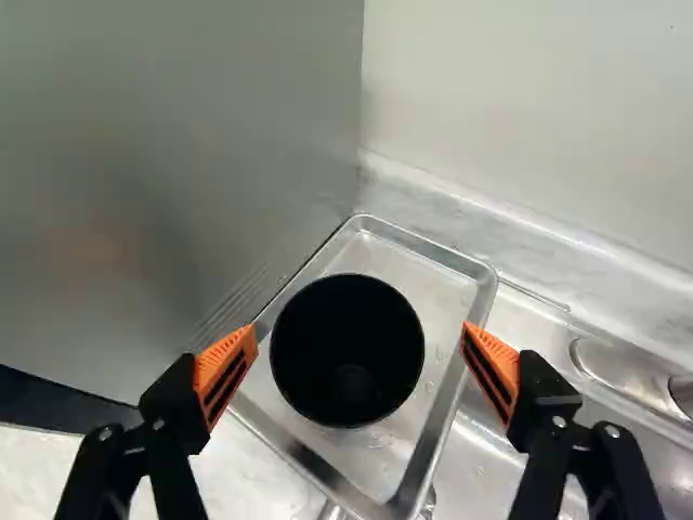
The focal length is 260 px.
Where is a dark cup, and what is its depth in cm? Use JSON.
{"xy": [348, 336], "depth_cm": 21.6}
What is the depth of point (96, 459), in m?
0.090
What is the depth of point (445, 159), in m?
0.353
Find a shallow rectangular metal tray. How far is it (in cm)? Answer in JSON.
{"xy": [374, 468], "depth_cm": 24.3}
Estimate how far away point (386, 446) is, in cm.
25.5
